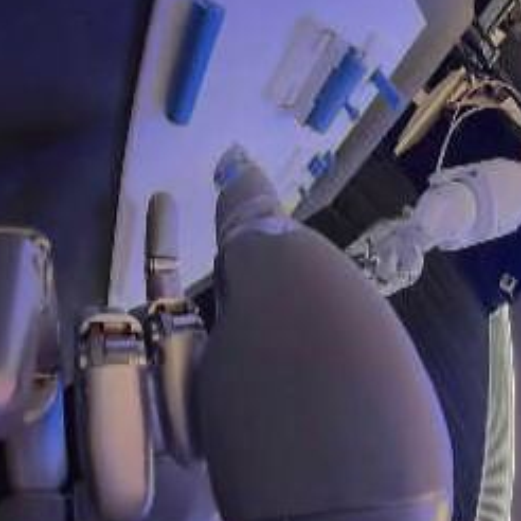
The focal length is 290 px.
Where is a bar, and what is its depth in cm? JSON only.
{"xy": [193, 60], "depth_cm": 10.7}
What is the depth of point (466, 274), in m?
2.13
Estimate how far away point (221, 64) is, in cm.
14.1
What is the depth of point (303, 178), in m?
0.40
